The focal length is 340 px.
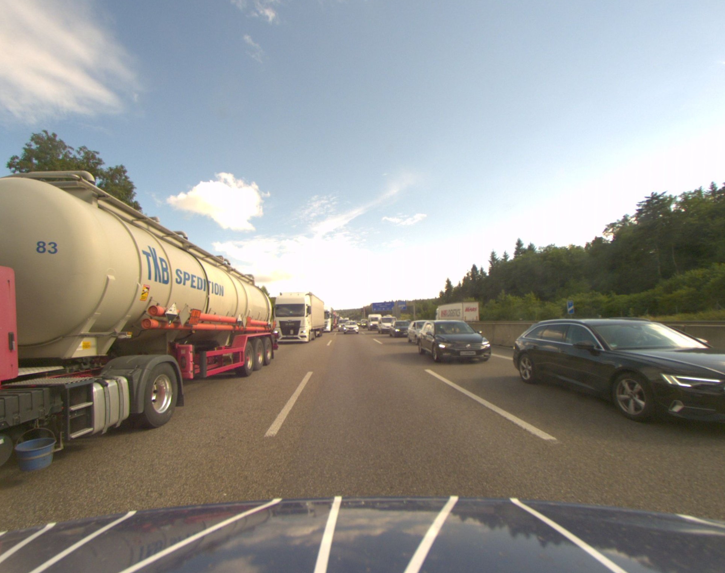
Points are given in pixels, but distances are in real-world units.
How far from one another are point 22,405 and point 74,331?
99 cm

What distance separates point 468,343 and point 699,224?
94.4m

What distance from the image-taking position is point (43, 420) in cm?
311

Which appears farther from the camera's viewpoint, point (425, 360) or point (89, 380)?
point (425, 360)

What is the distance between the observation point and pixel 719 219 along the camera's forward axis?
74.3 meters

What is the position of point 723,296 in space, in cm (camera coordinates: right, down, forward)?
(3705, 139, 3838)

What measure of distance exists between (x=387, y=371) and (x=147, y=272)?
305 inches

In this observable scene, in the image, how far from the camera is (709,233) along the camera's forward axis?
79674 mm

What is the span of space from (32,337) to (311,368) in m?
8.70

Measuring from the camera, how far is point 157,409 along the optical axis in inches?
202

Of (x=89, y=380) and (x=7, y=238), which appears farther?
(x=89, y=380)

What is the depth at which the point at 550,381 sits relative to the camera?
6.97 metres

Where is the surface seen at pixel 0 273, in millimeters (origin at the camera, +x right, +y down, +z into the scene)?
(-4039, -140, 3570)

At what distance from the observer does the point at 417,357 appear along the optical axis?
48.5ft

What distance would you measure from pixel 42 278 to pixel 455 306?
58.9 meters

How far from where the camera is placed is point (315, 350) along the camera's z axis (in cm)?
1912

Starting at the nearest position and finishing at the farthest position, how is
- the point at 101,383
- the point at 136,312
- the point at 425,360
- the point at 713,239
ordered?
the point at 101,383
the point at 136,312
the point at 425,360
the point at 713,239

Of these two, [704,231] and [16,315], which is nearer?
[16,315]

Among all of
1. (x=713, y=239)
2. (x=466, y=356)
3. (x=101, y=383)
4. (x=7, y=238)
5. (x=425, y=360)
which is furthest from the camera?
(x=713, y=239)

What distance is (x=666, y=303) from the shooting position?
42.6 metres

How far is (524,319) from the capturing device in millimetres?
58361

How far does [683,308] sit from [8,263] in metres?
54.0

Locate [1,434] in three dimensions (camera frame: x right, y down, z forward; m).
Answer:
(-3.21, 1.30, 2.68)
